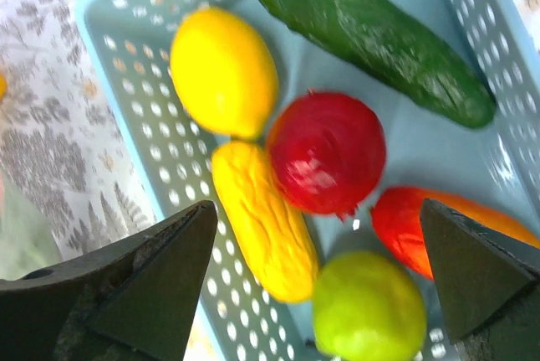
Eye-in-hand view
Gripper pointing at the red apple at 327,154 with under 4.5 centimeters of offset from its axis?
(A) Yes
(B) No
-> A
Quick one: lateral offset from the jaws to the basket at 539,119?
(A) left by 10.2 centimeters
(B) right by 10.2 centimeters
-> B
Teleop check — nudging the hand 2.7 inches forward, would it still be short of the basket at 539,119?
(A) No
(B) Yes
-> A
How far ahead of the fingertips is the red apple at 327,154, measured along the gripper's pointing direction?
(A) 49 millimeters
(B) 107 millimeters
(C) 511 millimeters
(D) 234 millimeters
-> A
